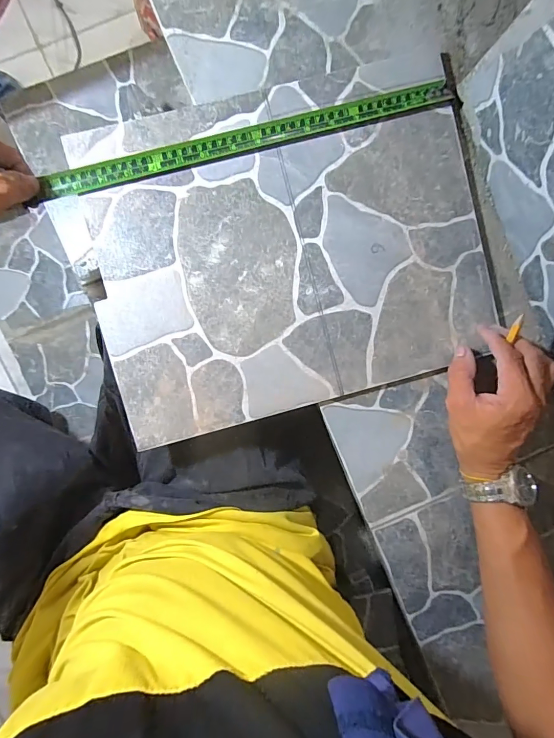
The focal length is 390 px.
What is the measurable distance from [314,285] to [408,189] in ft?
0.453

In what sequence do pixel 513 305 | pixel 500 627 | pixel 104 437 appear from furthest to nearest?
pixel 104 437, pixel 513 305, pixel 500 627

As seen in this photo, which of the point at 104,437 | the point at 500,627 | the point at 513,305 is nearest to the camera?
the point at 500,627

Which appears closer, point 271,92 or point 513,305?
point 271,92

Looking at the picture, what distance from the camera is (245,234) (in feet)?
1.276

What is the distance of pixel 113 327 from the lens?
1.266 feet

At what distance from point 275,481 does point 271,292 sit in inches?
8.68

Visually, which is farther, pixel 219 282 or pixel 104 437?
pixel 104 437

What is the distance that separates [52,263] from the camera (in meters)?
0.710

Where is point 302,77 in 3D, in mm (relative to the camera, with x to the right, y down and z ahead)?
(25, -294, 384)

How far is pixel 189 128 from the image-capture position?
1.232ft

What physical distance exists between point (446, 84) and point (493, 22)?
0.183 feet

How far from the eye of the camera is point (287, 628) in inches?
10.78

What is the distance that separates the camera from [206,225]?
385 millimetres

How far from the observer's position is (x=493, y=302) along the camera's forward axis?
0.416 metres

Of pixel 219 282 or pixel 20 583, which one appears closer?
pixel 219 282

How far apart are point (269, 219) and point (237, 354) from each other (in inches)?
5.54

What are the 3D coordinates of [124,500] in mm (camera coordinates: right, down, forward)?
(-164, 140, 424)

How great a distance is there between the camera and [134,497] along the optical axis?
42.8 cm

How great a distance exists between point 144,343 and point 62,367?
42.7 cm

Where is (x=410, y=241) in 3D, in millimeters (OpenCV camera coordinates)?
(138, -133, 401)

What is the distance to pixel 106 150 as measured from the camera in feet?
1.219

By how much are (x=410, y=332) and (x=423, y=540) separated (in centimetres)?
23.2
